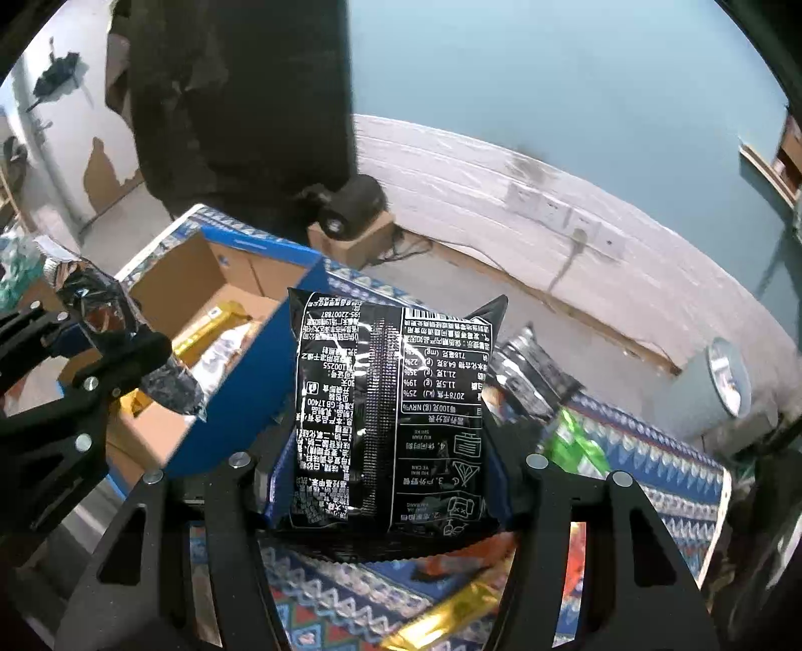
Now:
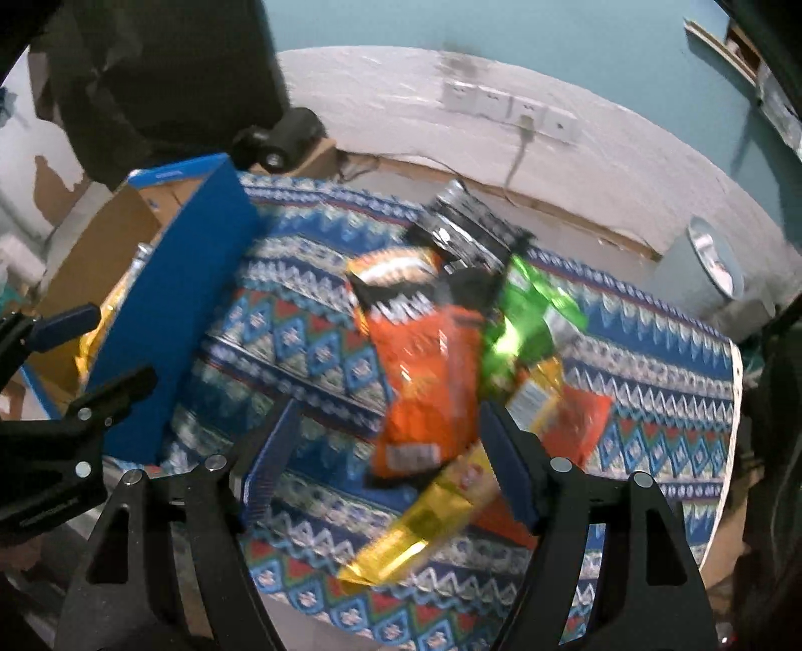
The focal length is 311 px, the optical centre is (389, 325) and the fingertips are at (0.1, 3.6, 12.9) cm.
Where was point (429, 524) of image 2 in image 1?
[463, 612]
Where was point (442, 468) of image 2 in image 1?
[478, 572]
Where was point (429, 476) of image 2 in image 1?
[466, 577]
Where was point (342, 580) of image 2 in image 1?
[381, 646]
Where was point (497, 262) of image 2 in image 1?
[548, 409]
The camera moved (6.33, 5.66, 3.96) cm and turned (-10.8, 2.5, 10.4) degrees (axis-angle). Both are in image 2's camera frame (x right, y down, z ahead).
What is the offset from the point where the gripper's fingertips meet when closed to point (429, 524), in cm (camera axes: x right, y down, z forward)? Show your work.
In image 1: (463, 612)
Lens distortion: too large to triangulate
Depth by eye ~ 16.4 cm
Right of the camera ~ 2.5 cm
Down from the camera ~ 12.4 cm
From the fingertips = (right, down, depth) - fingertips = (2.5, 12.4, 16.4) - (0.1, 3.6, 12.9) = (2.4, 8.8, 3.5) cm
Between the fingers? no
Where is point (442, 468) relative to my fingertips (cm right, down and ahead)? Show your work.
In image 1: (478, 572)
Lens distortion: too large to triangulate
Depth by eye ~ 19.0 cm
Right of the camera ~ 3.6 cm
Down from the camera ~ 9.5 cm
From the fingertips = (right, down, depth) - fingertips = (3.6, 9.5, 19.0) - (0.1, 3.6, 12.9) = (3.5, 5.9, 6.1) cm
Between the fingers? no
